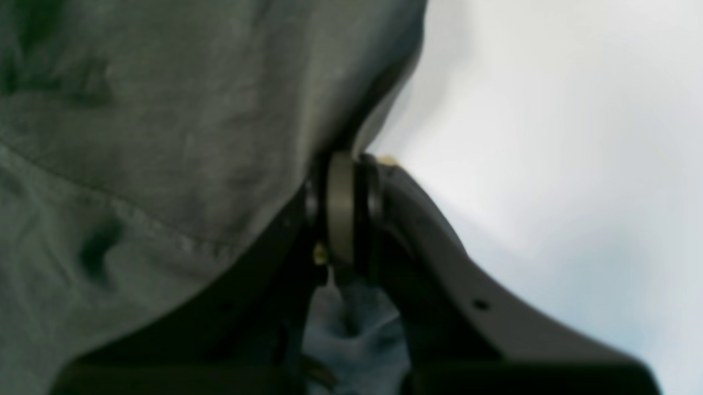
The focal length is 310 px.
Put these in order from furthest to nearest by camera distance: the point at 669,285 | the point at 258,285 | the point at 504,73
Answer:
the point at 669,285, the point at 504,73, the point at 258,285

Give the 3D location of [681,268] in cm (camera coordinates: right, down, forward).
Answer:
(17.8, 3.8, 16.6)

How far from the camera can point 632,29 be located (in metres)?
0.117

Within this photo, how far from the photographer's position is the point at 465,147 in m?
0.122

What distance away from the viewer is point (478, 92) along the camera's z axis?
116 millimetres

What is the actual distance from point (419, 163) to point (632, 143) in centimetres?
9.6

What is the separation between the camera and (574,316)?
0.164 metres

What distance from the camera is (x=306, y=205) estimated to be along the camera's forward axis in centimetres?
8.9

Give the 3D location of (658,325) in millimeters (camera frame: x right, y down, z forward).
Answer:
(178, 74, 179)

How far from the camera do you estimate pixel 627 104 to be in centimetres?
12.7

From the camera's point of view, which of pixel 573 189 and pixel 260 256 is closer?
pixel 260 256

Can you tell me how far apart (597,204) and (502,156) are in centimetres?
5.7

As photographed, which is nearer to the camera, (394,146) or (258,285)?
(258,285)

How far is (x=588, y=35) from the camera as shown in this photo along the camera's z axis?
0.115m

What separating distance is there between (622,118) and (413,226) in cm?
11.5

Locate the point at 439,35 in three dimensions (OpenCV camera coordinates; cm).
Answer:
(3.0, -5.6, 10.7)

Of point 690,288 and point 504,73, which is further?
point 690,288

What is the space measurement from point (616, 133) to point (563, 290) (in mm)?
78

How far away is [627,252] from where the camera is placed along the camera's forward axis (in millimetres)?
155

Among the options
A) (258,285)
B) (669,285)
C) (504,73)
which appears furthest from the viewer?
(669,285)

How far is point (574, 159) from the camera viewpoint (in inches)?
5.19

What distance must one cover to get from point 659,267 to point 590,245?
5.0cm

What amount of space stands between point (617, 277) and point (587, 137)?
83mm
